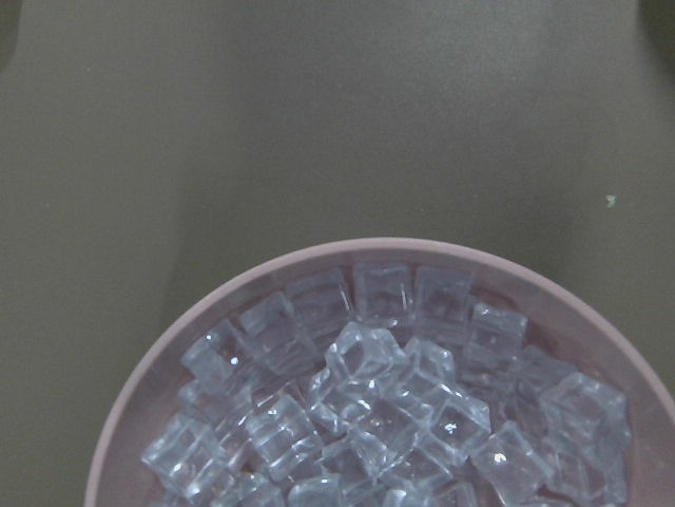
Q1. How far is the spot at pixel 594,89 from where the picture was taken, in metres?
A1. Roughly 0.244 metres.

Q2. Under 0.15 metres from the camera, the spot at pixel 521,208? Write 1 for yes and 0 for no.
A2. 0

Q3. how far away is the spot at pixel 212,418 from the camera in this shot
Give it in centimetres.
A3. Roughly 19.0 centimetres.

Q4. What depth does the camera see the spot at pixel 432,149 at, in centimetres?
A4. Roughly 24.9 centimetres.

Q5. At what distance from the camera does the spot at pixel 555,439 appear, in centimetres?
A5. Roughly 18.4 centimetres.

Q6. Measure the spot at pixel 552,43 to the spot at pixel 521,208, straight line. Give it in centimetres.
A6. Roughly 8.4 centimetres.

